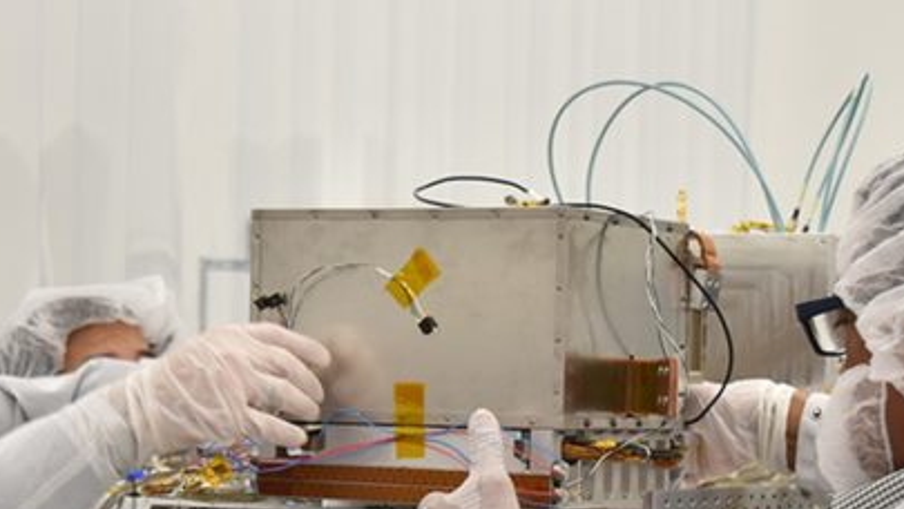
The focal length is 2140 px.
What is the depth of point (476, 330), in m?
1.68
